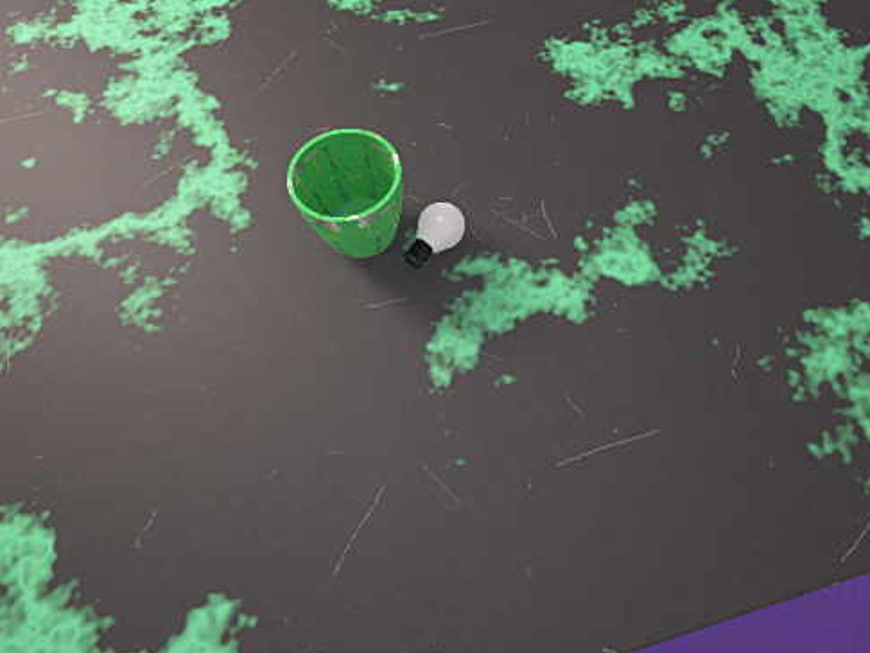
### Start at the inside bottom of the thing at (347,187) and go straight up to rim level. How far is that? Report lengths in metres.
0.06 m

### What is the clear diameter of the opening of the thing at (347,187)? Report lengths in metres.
0.06 m

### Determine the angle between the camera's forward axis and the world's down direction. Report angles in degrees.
23°

